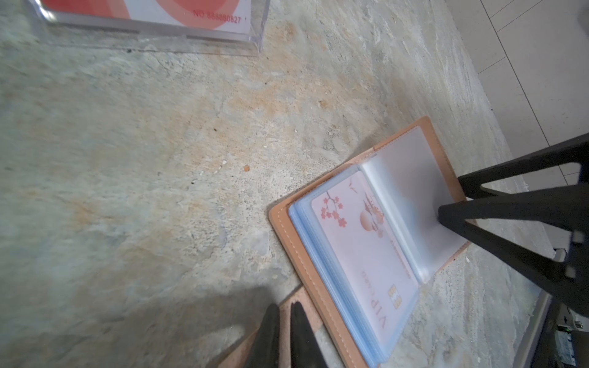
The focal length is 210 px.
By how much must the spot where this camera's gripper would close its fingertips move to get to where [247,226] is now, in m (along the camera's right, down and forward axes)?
(-0.019, -0.035, 0.005)

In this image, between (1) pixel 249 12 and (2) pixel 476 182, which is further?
(2) pixel 476 182

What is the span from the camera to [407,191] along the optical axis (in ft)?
0.529

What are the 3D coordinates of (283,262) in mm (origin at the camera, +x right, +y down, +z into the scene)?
(-1, 33, 104)

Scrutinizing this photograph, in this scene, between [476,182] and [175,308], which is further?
[476,182]

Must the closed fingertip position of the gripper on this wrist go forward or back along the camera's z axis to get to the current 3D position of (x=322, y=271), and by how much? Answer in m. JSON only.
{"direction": "forward", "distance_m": 0.020}

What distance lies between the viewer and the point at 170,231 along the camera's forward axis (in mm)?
84

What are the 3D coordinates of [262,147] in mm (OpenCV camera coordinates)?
(-13, -24, 116)

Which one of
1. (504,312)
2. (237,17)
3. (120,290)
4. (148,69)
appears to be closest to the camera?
(120,290)

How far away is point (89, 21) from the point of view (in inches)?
3.27

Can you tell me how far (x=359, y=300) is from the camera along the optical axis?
116mm

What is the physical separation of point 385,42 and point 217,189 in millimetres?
263

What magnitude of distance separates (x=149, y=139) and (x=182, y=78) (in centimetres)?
3.5

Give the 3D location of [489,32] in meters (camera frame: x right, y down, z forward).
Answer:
(0.474, -0.349, 0.477)

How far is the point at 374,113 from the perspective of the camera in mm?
188

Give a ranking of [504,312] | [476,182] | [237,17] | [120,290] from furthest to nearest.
[504,312]
[476,182]
[237,17]
[120,290]

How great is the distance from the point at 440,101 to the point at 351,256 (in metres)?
0.279

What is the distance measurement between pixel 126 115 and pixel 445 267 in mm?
249

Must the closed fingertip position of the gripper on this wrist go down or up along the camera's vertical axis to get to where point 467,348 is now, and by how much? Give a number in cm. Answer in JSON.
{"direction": "down", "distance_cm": 6.9}

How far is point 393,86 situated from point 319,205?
18.0cm

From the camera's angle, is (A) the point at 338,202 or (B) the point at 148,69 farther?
(A) the point at 338,202

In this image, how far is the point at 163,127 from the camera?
92 millimetres

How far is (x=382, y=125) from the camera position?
18.9cm

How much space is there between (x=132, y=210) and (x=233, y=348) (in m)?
0.065

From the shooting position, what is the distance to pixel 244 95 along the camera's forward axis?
11.9 centimetres

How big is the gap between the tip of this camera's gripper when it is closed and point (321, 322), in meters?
0.045

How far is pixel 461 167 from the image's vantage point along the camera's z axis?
26.1cm
